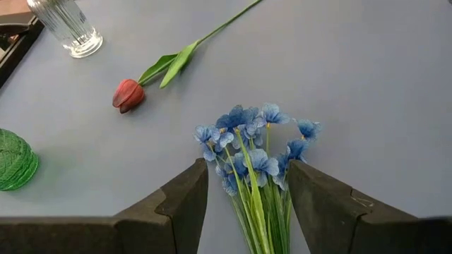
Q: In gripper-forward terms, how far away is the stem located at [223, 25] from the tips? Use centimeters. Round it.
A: 32cm
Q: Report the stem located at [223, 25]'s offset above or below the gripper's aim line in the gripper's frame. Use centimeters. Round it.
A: Up 9cm
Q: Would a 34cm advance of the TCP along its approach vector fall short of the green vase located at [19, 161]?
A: No
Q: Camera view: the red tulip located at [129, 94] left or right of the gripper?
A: Left
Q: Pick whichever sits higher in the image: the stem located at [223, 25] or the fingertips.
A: The stem located at [223, 25]
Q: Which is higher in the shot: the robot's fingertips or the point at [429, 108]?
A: The point at [429, 108]
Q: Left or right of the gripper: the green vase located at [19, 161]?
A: Left
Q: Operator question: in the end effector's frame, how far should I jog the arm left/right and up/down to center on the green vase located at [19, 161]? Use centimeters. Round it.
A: Left 26cm, down 7cm
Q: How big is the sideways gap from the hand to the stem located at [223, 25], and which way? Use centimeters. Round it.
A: Left 2cm
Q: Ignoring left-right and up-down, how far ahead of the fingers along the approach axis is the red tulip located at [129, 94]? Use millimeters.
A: 198mm
